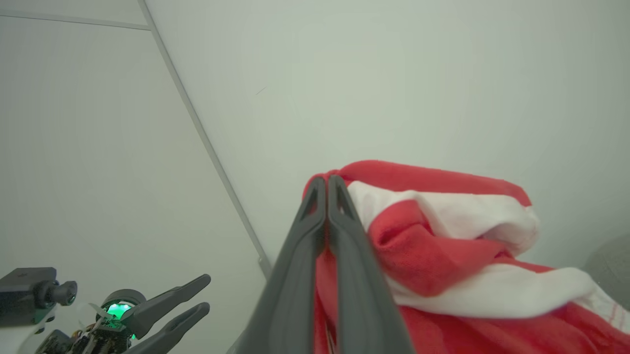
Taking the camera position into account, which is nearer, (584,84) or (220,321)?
(584,84)

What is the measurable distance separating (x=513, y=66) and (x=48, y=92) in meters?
1.070

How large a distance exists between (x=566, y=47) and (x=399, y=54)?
1.016ft

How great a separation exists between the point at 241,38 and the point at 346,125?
44.8 cm

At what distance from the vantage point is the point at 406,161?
0.647 m

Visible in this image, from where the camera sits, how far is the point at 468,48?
0.498 meters

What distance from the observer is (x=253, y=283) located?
1.031 meters

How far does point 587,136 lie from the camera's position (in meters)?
0.447

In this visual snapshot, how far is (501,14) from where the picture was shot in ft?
1.474

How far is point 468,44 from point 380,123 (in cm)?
24.5

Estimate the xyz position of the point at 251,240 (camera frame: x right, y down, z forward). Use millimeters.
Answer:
(-286, 205, 1077)

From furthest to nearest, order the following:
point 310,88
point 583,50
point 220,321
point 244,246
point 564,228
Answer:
point 244,246 > point 220,321 > point 310,88 > point 564,228 > point 583,50

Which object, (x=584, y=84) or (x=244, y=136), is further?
(x=244, y=136)

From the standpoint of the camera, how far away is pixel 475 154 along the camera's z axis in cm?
56.2

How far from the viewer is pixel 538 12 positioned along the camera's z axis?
42.0 centimetres

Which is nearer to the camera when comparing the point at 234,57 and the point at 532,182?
the point at 532,182

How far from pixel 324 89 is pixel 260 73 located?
0.785ft

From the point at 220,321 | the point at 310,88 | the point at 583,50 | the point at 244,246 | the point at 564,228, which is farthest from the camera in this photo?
the point at 244,246

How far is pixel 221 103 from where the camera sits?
2.908 ft

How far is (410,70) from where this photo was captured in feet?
1.862

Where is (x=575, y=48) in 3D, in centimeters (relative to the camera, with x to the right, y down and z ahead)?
(47.2, -26.5, 41.2)

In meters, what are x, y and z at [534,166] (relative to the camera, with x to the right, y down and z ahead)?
(0.472, -0.059, 0.510)

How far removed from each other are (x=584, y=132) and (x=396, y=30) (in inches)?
17.20
